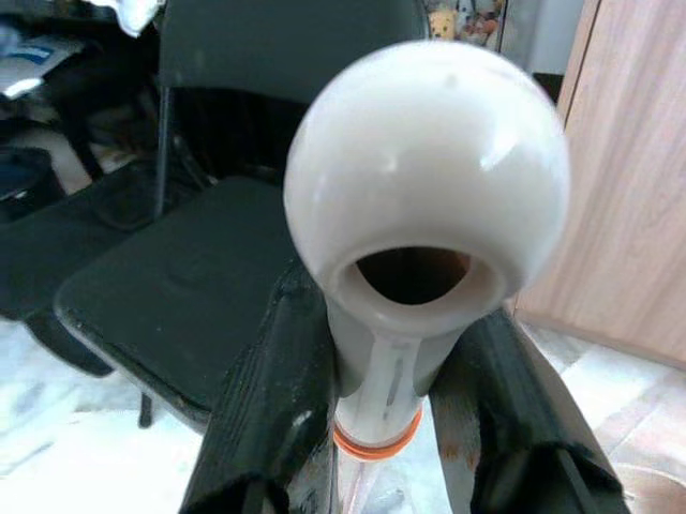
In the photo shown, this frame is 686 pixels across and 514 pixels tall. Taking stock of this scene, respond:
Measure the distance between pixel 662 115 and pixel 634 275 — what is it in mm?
277

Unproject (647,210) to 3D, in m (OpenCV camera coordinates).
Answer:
(0.430, -0.069, 0.620)

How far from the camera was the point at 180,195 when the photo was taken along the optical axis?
0.813 m

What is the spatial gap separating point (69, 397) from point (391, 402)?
1.087 m

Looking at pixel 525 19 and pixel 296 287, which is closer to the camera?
pixel 296 287

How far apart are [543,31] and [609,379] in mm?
783

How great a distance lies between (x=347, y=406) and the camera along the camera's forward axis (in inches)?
3.63

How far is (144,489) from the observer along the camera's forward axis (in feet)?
2.543

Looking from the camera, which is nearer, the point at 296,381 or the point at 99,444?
the point at 296,381

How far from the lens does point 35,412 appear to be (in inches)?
36.49

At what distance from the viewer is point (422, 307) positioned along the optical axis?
0.061 metres

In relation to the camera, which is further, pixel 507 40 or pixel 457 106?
pixel 507 40

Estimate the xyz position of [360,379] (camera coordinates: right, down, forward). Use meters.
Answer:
(0.002, 0.021, 0.077)

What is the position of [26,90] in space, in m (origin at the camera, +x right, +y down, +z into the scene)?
(-0.709, -0.373, 0.960)

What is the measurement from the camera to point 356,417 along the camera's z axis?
3.73 inches

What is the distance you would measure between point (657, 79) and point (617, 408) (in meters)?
0.578

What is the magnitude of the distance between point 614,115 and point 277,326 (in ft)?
2.060

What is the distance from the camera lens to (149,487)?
77.6 cm

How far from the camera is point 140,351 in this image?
0.502 meters

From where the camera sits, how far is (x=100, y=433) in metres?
0.869

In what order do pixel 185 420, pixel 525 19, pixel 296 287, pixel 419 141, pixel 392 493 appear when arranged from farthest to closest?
pixel 525 19, pixel 392 493, pixel 185 420, pixel 296 287, pixel 419 141

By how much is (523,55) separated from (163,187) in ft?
2.945

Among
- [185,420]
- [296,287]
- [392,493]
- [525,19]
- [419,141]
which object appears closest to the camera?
[419,141]
